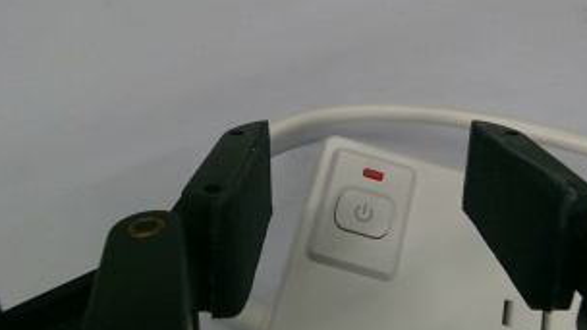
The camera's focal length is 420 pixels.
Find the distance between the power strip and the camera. around 0.128 m
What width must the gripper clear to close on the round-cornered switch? around 0.018 m
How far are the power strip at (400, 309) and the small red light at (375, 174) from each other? around 0.043 m
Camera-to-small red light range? around 0.140 m
